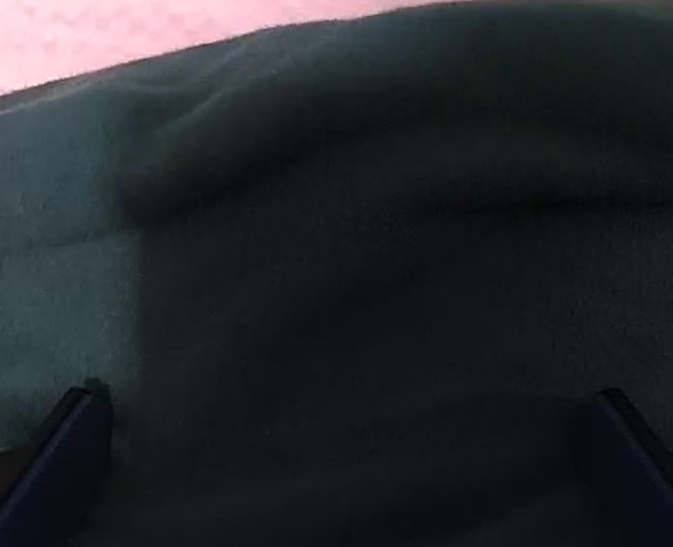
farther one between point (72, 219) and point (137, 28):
point (137, 28)
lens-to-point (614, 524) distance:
8.9 centimeters
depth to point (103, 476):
10.0 centimeters
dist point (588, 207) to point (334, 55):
5.8 centimeters
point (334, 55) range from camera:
10.4 centimeters
